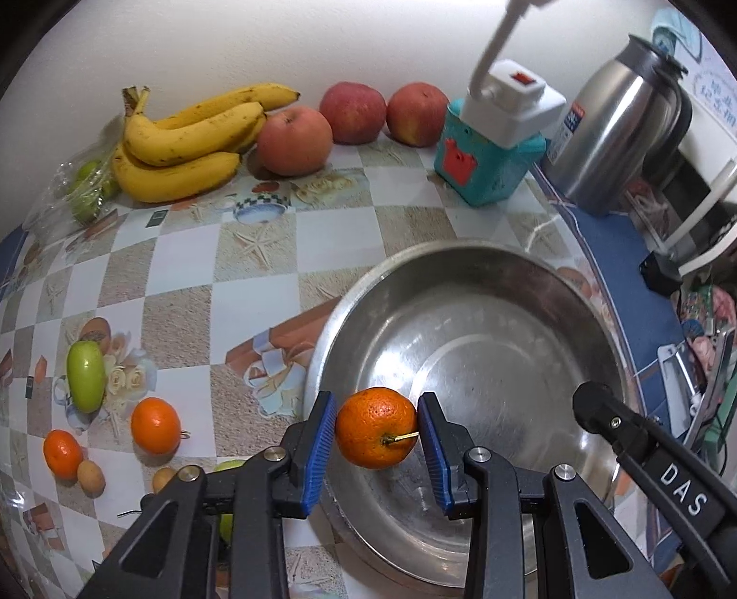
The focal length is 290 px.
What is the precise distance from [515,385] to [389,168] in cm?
23.2

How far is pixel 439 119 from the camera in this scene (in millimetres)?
268

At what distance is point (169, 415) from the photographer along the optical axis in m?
0.135

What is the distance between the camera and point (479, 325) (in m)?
0.202

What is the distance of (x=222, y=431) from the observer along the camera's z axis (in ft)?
0.506

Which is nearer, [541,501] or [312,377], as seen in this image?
[541,501]

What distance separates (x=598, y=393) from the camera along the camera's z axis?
0.107 meters

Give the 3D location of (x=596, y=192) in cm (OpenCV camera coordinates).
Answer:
(29.5, -14.7, 27.5)

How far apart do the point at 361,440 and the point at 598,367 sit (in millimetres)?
200

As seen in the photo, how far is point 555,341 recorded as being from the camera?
0.199 meters

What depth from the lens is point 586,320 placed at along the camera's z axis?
0.183 metres

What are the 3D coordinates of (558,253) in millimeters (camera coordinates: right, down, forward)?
(192, -51, 248)

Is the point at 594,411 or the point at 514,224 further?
the point at 514,224

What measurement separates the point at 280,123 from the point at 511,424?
305mm

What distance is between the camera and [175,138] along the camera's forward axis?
0.199 metres

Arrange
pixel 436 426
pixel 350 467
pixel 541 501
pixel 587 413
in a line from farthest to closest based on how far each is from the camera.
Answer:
pixel 350 467 → pixel 587 413 → pixel 436 426 → pixel 541 501

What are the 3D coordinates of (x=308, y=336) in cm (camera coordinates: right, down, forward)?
(-4.0, 2.4, 18.8)

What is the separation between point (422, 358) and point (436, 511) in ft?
0.334

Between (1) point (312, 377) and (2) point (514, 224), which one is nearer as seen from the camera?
(1) point (312, 377)

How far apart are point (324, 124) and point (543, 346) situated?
26.6 cm

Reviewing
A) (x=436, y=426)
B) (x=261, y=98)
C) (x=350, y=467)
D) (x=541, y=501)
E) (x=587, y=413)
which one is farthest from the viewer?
(x=261, y=98)

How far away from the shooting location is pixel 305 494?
0.061m

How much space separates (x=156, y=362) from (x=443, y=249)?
0.221 m
